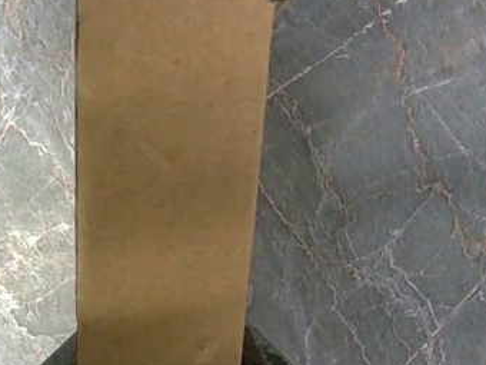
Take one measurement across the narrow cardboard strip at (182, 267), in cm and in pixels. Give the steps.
True span ≈ 2.4 cm
Opposite edges: (77, 267), (248, 267)
Span in the image = 248 − 77 = 171 px
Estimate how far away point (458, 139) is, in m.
0.159
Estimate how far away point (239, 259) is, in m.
0.089
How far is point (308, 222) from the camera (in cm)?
17.0
